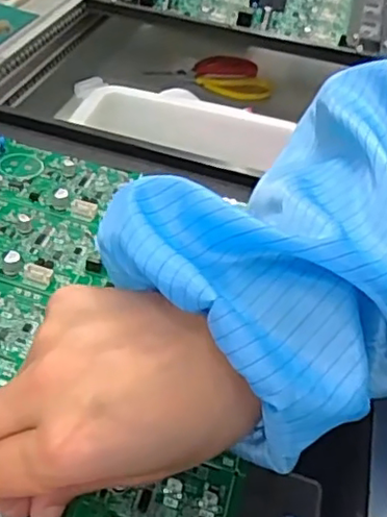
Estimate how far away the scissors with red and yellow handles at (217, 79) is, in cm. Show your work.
Edges: (148, 73), (271, 91)
Physical size ≈ 16.2 cm
Apparent size = √((271 − 148)² + (91 − 73)²) = 124 px
Focal length ≈ 640 px
Distance from the camera = focal length × physical size / apparent size = 640 × 16.2 / 124 = 83.6 cm
